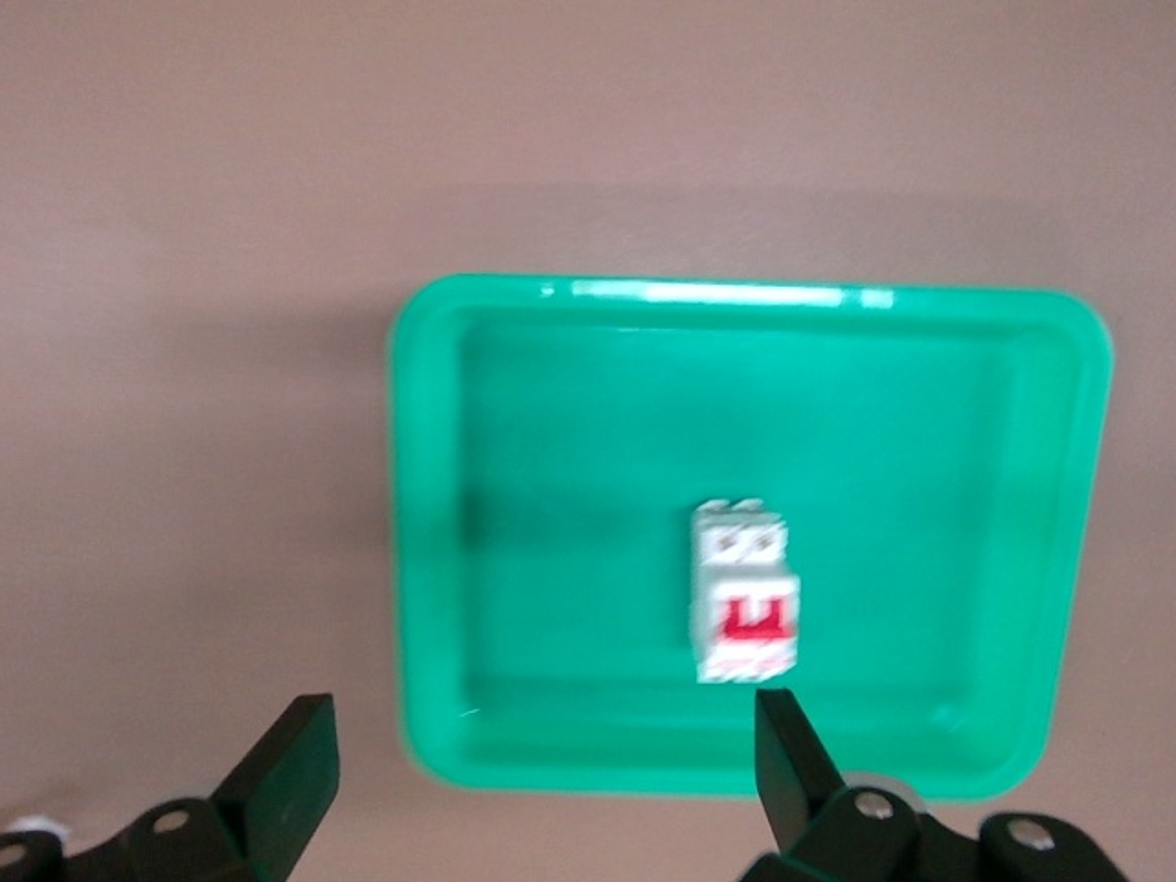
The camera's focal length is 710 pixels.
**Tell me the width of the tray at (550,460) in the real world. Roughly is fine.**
0.34 metres

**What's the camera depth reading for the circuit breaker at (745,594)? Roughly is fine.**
0.31 metres

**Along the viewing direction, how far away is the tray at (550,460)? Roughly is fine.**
0.36 metres

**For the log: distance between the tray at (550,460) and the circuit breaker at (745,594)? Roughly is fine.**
0.12 metres

